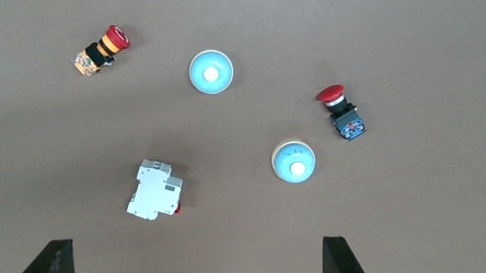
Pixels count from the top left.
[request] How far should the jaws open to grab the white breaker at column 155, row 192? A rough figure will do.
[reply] 64 millimeters
